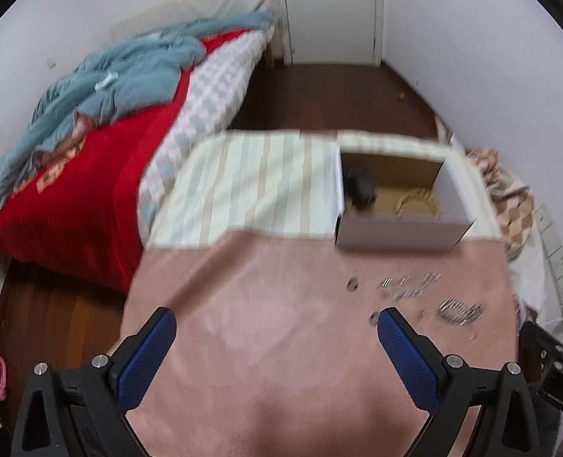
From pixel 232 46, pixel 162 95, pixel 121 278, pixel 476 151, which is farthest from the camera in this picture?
pixel 232 46

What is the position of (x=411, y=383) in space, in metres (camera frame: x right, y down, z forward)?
(0.050, 0.058, 0.069)

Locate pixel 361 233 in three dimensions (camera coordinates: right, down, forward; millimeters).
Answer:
(97, 6, 286)

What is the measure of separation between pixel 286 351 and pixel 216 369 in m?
0.084

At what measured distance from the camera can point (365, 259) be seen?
0.305 m

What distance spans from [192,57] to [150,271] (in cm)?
79.7

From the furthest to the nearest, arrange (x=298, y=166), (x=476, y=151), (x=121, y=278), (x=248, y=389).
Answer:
(x=476, y=151) > (x=121, y=278) > (x=298, y=166) > (x=248, y=389)

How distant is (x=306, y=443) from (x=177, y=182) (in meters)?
0.444

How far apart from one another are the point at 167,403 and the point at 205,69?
0.934 m

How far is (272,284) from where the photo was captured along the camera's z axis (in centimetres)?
29.6

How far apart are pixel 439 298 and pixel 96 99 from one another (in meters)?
0.967

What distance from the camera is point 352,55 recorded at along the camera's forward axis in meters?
1.844

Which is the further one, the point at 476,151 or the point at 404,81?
the point at 404,81

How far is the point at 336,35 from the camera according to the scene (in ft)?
5.519

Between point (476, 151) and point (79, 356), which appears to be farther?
point (476, 151)

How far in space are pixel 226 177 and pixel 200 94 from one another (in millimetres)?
377

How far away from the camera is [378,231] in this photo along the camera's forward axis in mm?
277

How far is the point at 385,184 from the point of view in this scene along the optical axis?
36.5 cm

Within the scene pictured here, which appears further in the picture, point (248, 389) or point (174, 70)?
point (174, 70)

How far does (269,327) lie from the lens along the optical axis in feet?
0.872

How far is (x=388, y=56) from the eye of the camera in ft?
5.552

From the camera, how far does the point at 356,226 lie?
27.5cm

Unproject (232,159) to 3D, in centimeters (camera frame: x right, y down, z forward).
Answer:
(-9.0, -13.0, 43.9)
